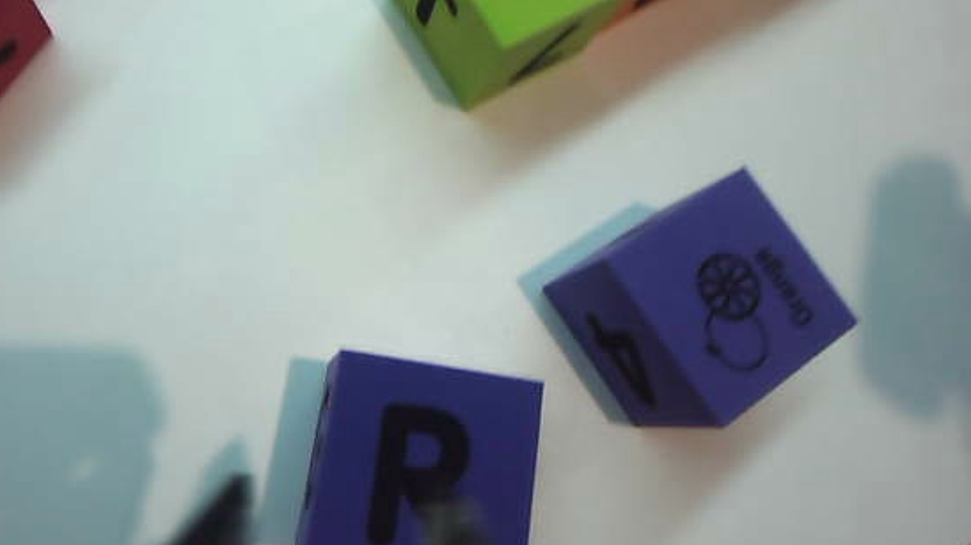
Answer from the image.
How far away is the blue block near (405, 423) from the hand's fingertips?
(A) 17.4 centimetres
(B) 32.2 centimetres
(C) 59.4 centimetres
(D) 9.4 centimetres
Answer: (D)
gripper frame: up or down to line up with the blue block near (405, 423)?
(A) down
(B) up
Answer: (A)
